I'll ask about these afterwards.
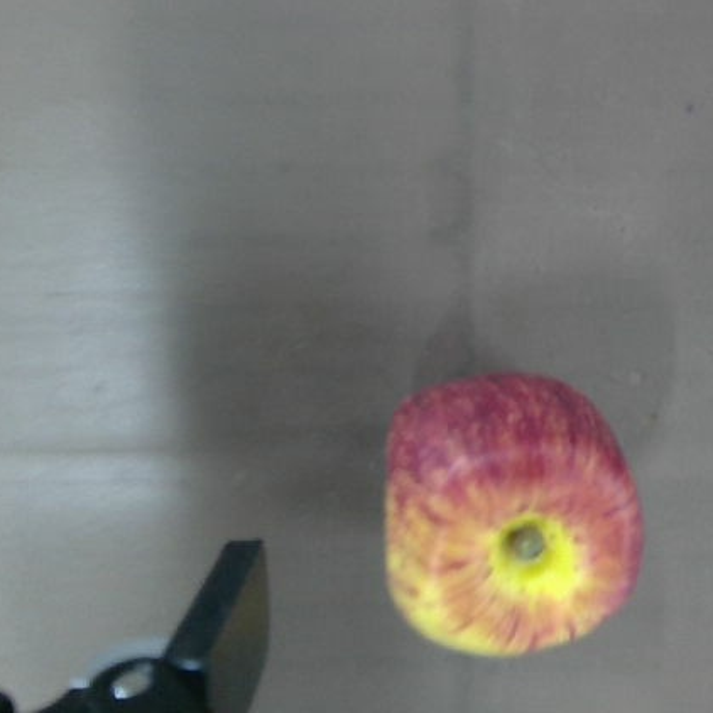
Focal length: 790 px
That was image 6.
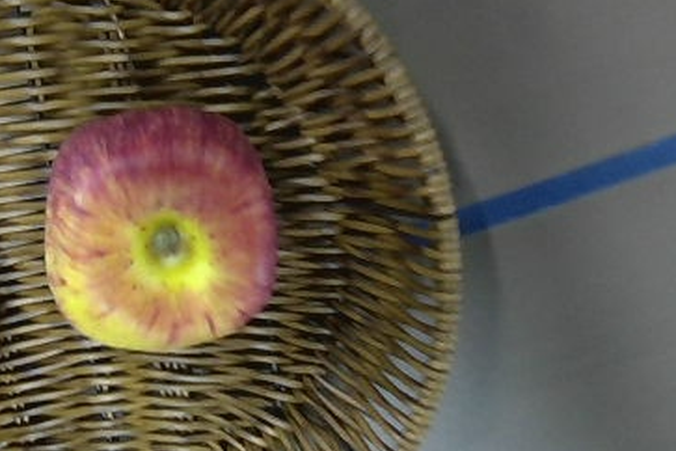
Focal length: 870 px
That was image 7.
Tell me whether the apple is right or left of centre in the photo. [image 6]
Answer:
right
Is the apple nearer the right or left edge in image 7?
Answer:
left
